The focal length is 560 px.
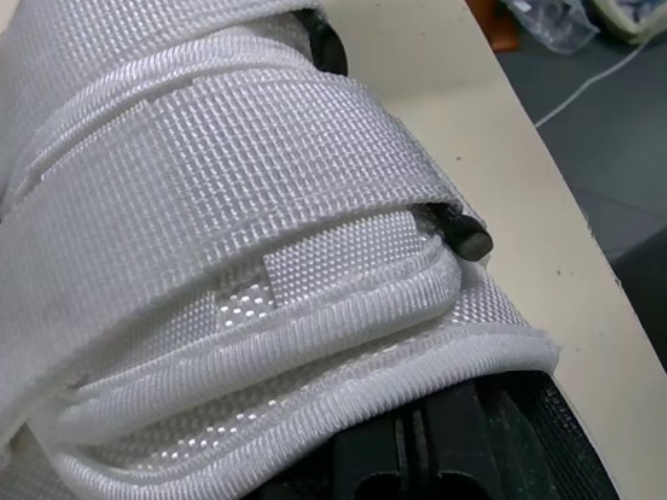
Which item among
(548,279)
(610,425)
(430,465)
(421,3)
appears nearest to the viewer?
(430,465)

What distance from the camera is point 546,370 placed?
0.257ft

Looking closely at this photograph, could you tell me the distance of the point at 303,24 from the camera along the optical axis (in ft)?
0.317

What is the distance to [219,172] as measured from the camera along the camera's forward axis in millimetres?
67

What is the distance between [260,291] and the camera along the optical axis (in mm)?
62

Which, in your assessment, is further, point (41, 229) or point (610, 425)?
point (610, 425)

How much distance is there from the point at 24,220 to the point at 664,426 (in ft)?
0.386

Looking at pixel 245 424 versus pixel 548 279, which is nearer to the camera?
pixel 245 424

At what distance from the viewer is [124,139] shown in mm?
71

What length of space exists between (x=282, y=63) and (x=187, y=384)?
1.88 inches

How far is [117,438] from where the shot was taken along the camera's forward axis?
63mm

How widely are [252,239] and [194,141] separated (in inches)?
0.63

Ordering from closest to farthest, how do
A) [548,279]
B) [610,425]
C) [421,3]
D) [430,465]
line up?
[430,465], [610,425], [548,279], [421,3]

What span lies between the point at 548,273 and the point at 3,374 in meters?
0.114

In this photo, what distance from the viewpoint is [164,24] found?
81 millimetres

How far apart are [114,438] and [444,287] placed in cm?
4.2

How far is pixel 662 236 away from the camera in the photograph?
27.2 cm

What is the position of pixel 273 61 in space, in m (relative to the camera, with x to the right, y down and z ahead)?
(-0.009, -0.027, 0.081)

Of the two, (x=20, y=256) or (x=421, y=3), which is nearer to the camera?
(x=20, y=256)

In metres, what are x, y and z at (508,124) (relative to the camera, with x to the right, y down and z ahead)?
(0.052, -0.037, 0.168)

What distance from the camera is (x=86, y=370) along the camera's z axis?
6.5cm

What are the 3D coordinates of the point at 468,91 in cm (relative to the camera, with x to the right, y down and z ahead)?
(4.3, -5.0, 18.0)

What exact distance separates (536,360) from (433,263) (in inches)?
0.82
